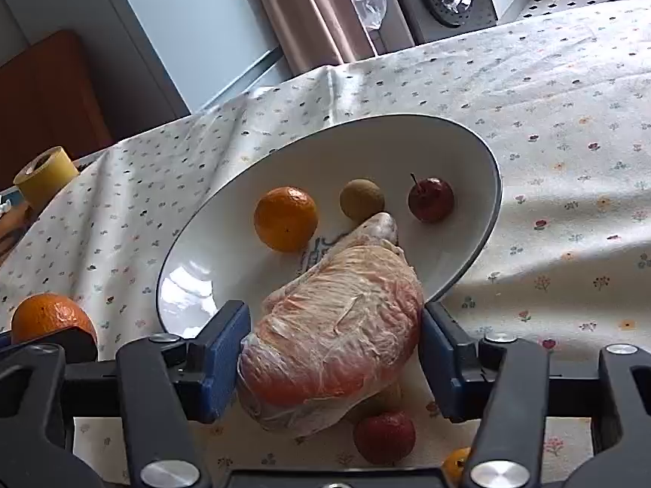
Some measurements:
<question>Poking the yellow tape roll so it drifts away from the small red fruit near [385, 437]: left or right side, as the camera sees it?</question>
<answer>right</answer>
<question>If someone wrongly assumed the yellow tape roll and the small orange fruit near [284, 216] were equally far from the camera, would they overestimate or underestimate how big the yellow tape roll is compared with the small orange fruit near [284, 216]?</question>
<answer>underestimate</answer>
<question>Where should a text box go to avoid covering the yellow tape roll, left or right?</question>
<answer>right</answer>
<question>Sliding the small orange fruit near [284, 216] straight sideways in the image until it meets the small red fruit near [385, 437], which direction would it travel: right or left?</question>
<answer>right</answer>
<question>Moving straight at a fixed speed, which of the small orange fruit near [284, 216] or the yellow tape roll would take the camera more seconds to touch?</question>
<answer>the yellow tape roll</answer>
